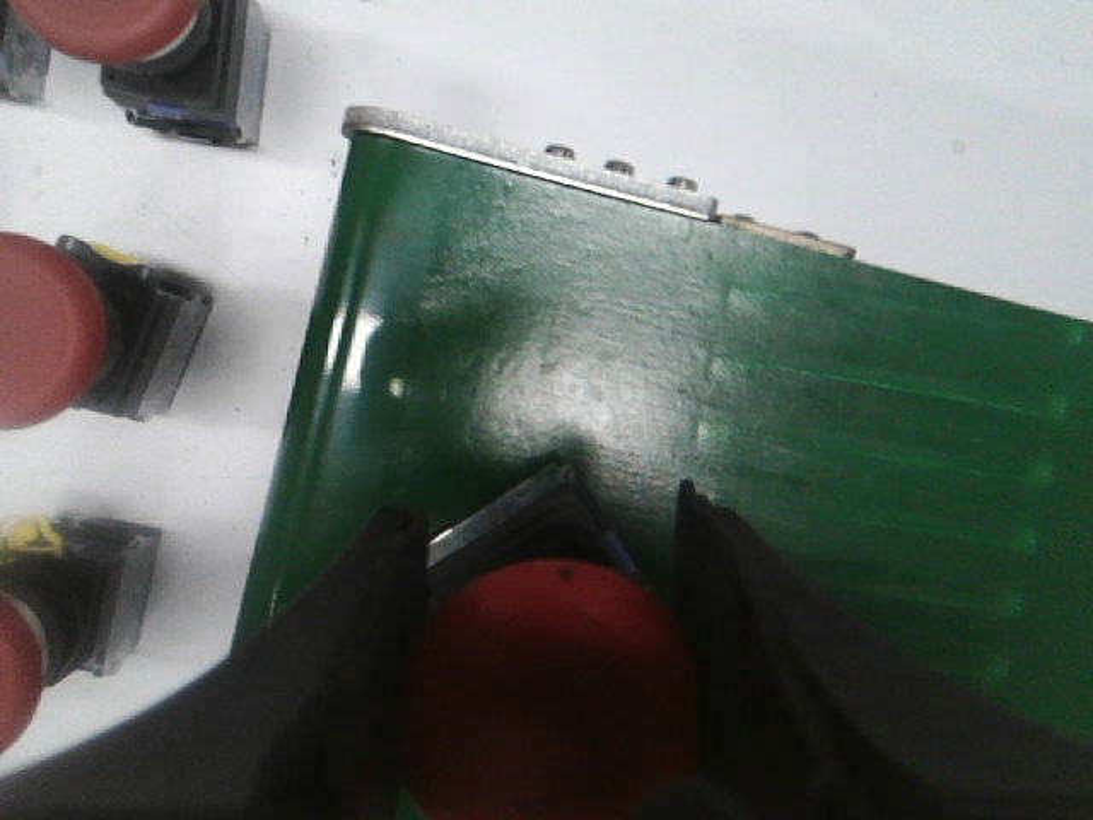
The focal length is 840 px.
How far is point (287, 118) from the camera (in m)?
0.241
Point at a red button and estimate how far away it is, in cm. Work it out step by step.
Position in the image: (550, 684)
Edges: (407, 689), (694, 689)
Apparent span = 694 - 407 = 287 px
Real span ≈ 3.8 cm
Depth = focal length × real span / apparent span = 840 × 3.8 / 287 = 11.1 cm
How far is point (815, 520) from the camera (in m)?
0.185
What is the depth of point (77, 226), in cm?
23.6
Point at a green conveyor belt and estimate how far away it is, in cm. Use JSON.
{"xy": [805, 427], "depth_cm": 18.4}
